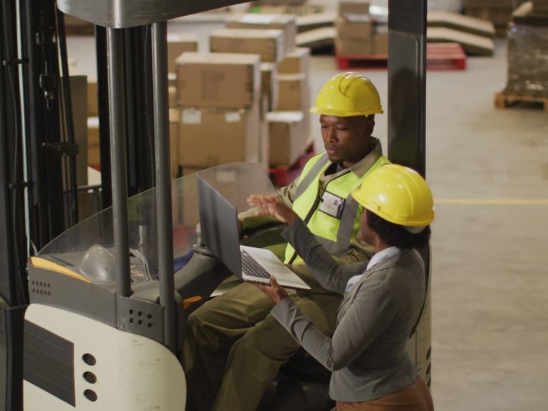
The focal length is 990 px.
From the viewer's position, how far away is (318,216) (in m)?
4.01

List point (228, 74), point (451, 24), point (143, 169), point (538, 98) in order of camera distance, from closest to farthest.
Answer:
point (143, 169) → point (228, 74) → point (538, 98) → point (451, 24)

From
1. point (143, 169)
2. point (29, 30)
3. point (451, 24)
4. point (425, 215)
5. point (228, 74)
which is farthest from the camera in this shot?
point (451, 24)

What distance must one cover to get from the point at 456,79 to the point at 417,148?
1078cm

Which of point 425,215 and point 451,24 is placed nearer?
point 425,215

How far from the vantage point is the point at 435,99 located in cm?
1304

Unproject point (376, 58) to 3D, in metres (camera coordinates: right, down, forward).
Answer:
(1.50, -2.16, 14.62)

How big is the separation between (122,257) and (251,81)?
5.34m

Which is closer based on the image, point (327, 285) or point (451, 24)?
point (327, 285)

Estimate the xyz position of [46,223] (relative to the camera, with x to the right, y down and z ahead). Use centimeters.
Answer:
(-98, 8, 421)

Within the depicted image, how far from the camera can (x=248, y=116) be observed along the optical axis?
8.40 meters

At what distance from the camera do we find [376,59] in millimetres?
14753

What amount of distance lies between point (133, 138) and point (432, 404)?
1.96 meters

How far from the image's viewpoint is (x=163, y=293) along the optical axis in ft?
10.2

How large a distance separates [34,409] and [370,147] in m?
1.66

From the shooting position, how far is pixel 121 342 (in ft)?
10.6

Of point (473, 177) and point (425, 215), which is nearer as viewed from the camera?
point (425, 215)

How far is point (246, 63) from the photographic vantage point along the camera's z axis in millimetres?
8247

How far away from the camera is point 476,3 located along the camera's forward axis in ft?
55.9

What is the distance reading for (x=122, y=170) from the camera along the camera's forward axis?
3.08 metres

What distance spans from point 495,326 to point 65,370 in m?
3.81

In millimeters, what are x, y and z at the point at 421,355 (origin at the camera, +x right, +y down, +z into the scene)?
(569, 577, 3838)

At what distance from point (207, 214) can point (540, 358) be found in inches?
129
